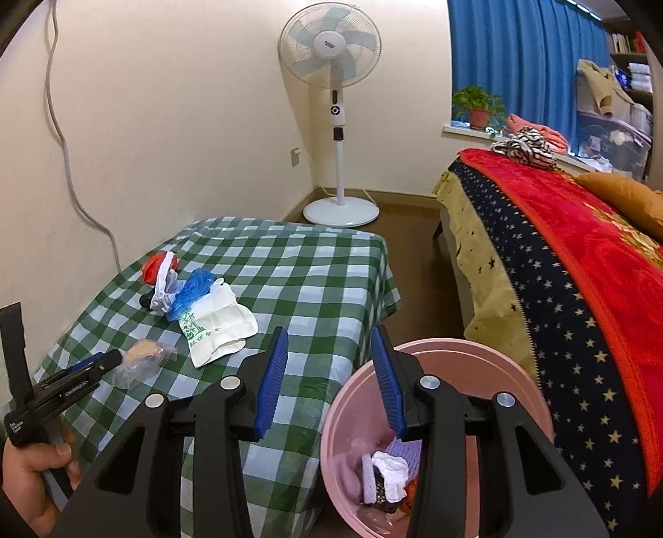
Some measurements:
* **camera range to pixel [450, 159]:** 49.6 inches.
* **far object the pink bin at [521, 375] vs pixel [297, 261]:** Pixel [297, 261].
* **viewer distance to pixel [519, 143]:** 22.5 inches.
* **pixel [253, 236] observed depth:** 20.1 inches.
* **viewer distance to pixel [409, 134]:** 48.6 inches.
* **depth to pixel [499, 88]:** 51.5 inches.
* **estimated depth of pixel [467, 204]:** 24.9 inches.
